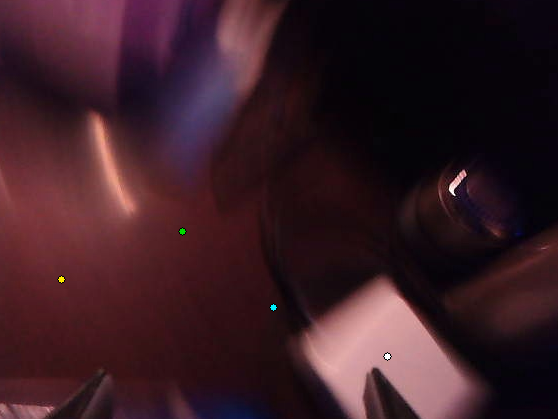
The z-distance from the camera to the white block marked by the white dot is 26 centimetres.
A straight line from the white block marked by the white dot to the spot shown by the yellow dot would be 19 centimetres long.
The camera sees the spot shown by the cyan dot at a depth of 28 centimetres.
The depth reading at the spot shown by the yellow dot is 25 centimetres.
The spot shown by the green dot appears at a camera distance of 28 centimetres.
